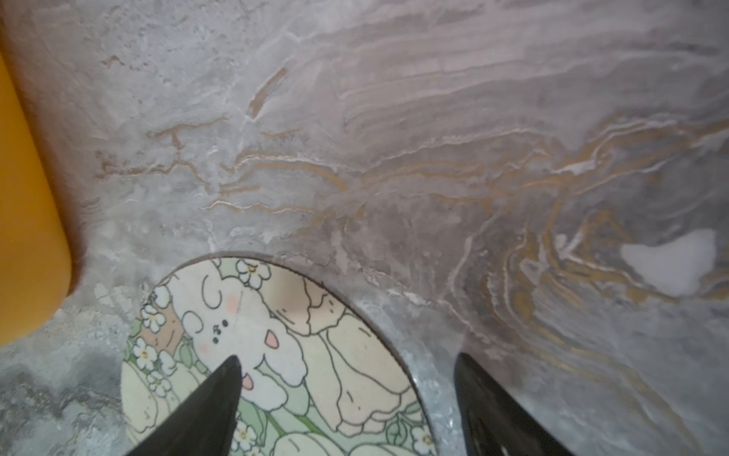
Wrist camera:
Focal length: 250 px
**sideways offset the coaster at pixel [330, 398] vs gripper
I need it in centimetres. Just the number. Use signs: + is left.**
1.1

**In image space from the wrist cam, does the gripper go up or down toward the coaster?**
down

**Determine if the end effector, advanced 2 cm along its pointing direction, would still be short of the coaster. (yes/no)**
no

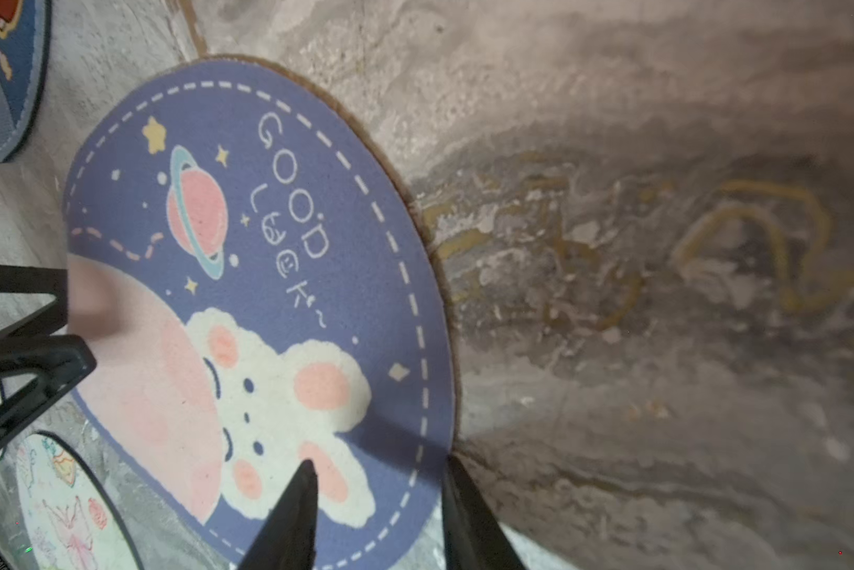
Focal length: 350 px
**sideways offset the coaster at pixel [257, 308] vs gripper
I need it in centimetres. Just the number. Use signs: + is left.**
4.4

**In image space from the wrist cam, does the gripper go up or down toward the coaster at pixel [257, 308]?**
up

**Determine if the end effector, advanced 2 cm along its pointing direction, would still be short of the coaster at pixel [257, 308]. (yes/no)**
yes

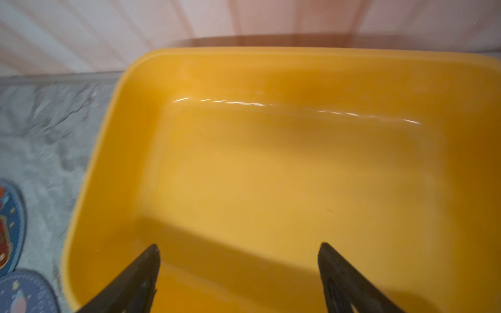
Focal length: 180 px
**sideways offset the coaster at pixel [34, 294] vs gripper
I need it in centimetres. Just the number. Count left as positive.**
30.1

**In image space from the wrist cam, does the gripper go up or down toward the coaster at pixel [34, 294]?**
down

**Determine if the end effector, advanced 4 cm along its pointing direction, would still be short of the coaster at pixel [34, 294]. (yes/no)**
yes

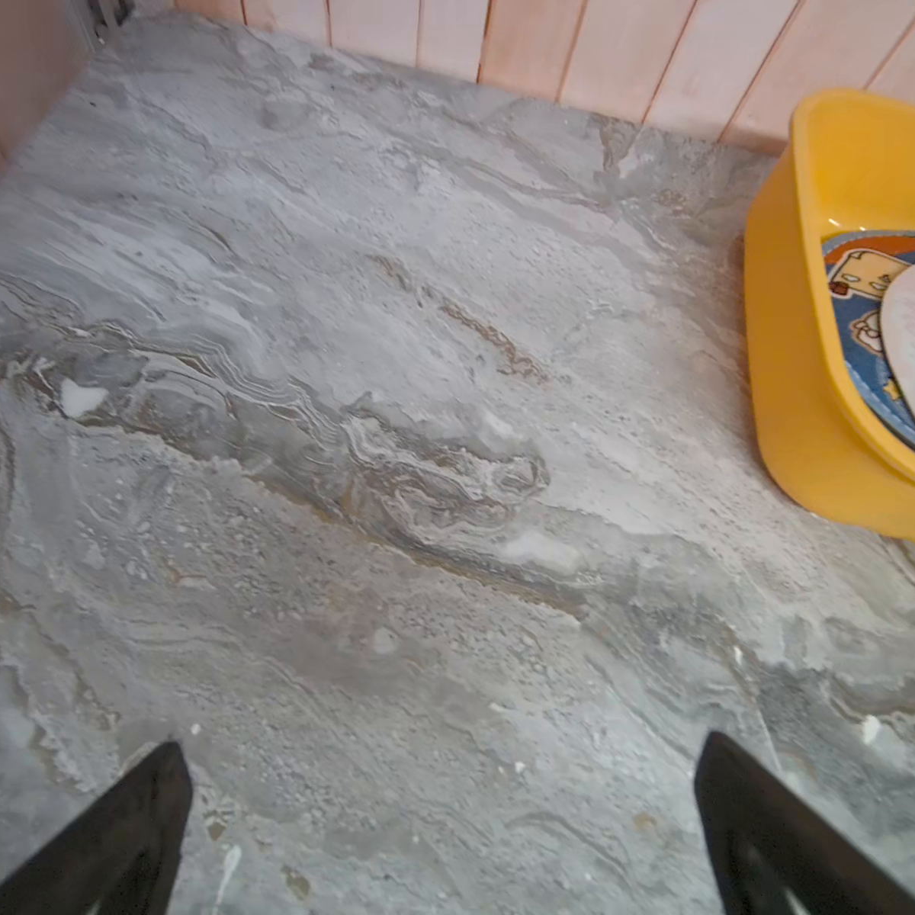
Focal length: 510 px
**sideways offset the yellow plastic storage box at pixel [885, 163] vs gripper
I need it in centimetres. Just the number. Use signs: + is left.**
-27.8

**In image space from the wrist cam, does the gripper go up or down toward the yellow plastic storage box?**
up

**Determine if the end effector, advanced 20 cm along its pointing direction, would still be short of the yellow plastic storage box. (yes/no)**
yes

